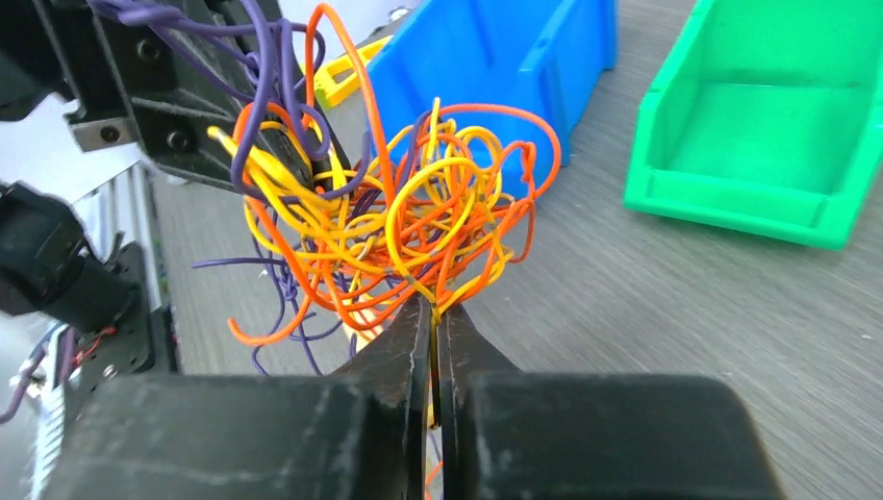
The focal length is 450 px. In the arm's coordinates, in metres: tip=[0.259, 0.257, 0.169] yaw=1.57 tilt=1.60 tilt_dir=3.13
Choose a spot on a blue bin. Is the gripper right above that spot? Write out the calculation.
Blue bin: pixel (452, 42)
Spot straight below the gripper: (434, 302)
Gap right in the picture ≈ -0.011 m (as if seen from straight overhead; perspective puts the point's pixel right of the landing spot)
Gap up in the picture ≈ 0.360 m
Picture right, in the arm's axes = (cos(yaw), sin(yaw)) = (cos(1.57), sin(1.57)) = (0.001, 1.000)
Picture up, in the arm's axes = (-sin(yaw), cos(yaw)) = (-1.000, 0.001)
Move = gap right × picture right + gap up × picture up = -0.011 × (0.001, 1.000) + 0.360 × (-1.000, 0.001) = (-0.360, -0.011) m
New position = tip + move = (0.259, 0.257) + (-0.360, -0.011) = (-0.101, 0.246) m
Distance to move = √((-0.360)² + (-0.011)²) = 0.360 m
Lined up (within 0.02 m)? 0.360 ≥ 0.02, so no
